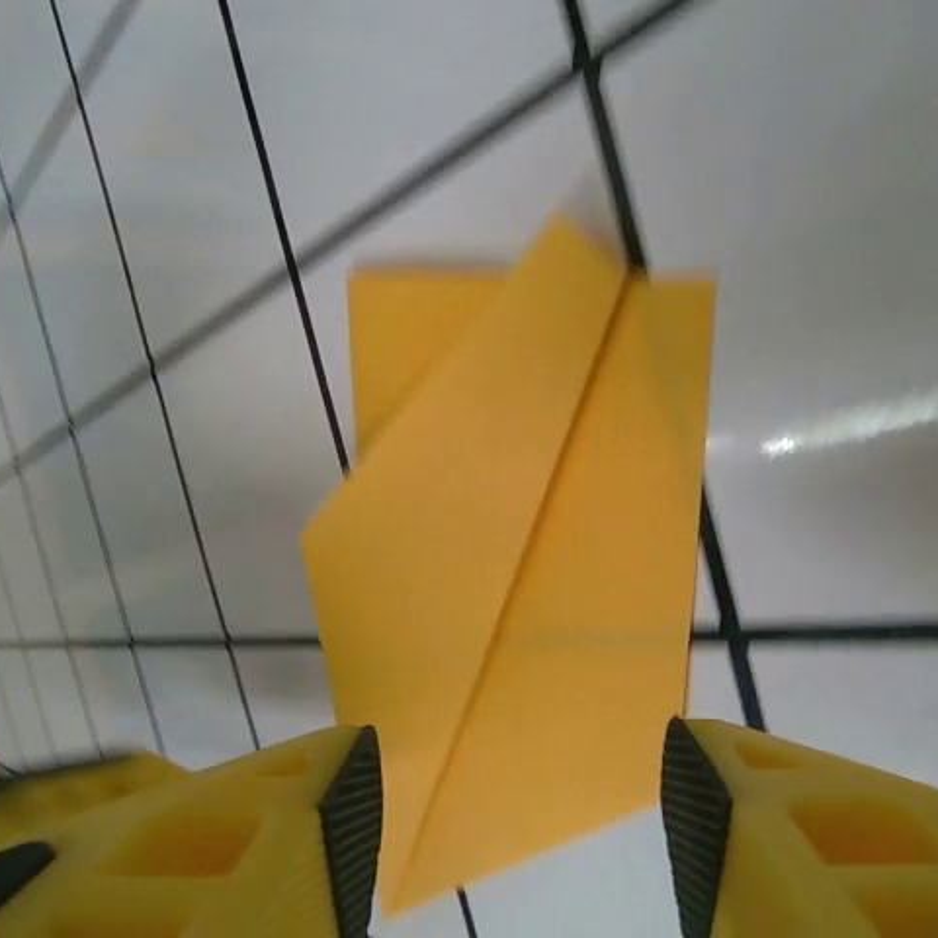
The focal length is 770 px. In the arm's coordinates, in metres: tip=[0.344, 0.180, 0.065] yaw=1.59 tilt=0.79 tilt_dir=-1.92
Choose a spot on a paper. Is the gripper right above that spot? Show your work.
Paper: pixel (526, 548)
Going straight down, the gripper lands at: (740, 627)
Offset right in the image ≈ -0.048 m
Offset up in the image ≈ 0.005 m
Image right, in the arm's axes = (cos(yaw), sin(yaw)) = (cos(1.59), sin(1.59)) = (-0.019, 1.000)
Image up, in the arm's axes = (-sin(yaw), cos(yaw)) = (-1.000, -0.019)
Move = offset right * image right + offset up * image up = -0.048 * (-0.019, 1.000) + 0.005 * (-1.000, -0.019) = (-0.004, -0.048) m
Target = tip + move = (0.344, 0.180) + (-0.004, -0.048) = (0.340, 0.132) m
Distance to move = sqrt((-0.004)^2 + (-0.048)^2) = 0.048 m
Lined up (within 0.02 m)? 0.048 >= 0.02, so no
